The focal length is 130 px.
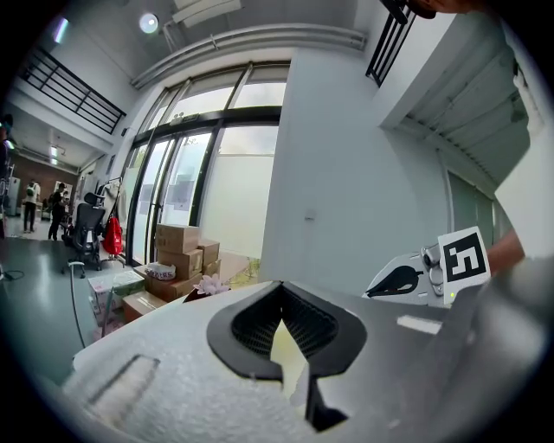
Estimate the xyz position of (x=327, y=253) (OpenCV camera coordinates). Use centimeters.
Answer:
(42.0, 28.6, 104.1)

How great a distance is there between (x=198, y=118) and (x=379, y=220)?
2.759 meters

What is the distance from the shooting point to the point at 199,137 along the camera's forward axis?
1.634m

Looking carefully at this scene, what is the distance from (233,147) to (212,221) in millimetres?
1014

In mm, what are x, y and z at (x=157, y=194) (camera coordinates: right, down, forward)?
(-1809, -376, 1536)

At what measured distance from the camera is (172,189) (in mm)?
1566

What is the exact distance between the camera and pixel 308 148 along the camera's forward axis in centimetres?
114.6

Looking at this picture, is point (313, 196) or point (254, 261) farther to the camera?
point (254, 261)

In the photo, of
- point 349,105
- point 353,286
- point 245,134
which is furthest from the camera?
point 245,134

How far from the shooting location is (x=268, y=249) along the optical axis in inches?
41.44

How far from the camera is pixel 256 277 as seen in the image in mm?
1343

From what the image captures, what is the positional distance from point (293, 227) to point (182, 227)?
0.817 meters

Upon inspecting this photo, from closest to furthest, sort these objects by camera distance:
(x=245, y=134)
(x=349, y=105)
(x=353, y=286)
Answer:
1. (x=353, y=286)
2. (x=349, y=105)
3. (x=245, y=134)

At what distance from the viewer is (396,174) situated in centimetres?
105.1

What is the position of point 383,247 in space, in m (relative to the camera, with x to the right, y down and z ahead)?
(0.971, 0.265, 1.001)

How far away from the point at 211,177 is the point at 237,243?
0.910 m

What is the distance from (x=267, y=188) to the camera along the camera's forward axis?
143.4 cm

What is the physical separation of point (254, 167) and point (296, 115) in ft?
2.480

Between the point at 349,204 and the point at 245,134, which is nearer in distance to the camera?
the point at 349,204

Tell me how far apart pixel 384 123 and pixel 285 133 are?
1187mm

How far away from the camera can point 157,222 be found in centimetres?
148.3

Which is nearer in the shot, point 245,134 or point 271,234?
point 271,234

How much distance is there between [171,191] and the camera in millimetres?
1562
